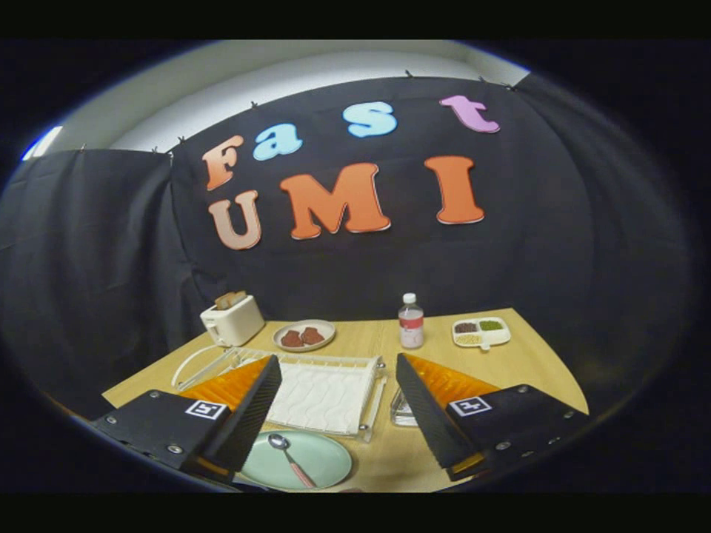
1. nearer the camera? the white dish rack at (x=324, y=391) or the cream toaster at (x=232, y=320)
the white dish rack
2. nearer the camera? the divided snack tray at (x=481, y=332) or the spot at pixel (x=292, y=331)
the divided snack tray at (x=481, y=332)
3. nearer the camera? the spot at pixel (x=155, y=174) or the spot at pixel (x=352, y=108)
the spot at pixel (x=352, y=108)
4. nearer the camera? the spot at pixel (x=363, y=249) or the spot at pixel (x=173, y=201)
the spot at pixel (x=363, y=249)
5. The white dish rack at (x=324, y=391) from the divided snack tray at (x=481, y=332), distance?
approx. 447 millimeters
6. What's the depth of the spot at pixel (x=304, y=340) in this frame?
approx. 680 millimeters
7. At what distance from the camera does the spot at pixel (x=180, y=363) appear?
approx. 569 millimeters
